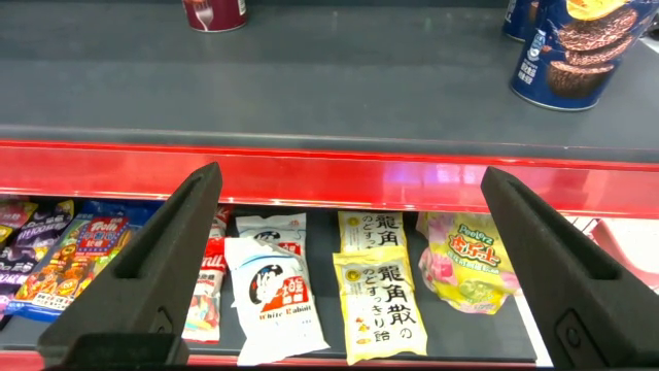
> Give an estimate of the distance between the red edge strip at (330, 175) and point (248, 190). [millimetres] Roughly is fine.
Roughly 49 mm.
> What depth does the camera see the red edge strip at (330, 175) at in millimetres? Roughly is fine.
Around 194 mm.
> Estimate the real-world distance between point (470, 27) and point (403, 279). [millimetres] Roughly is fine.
That's roughly 333 mm.
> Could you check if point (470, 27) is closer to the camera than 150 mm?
nope
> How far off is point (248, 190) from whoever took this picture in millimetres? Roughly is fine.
About 199 mm.
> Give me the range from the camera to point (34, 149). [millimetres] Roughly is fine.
Roughly 196 mm.
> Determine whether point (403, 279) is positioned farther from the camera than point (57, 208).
nope
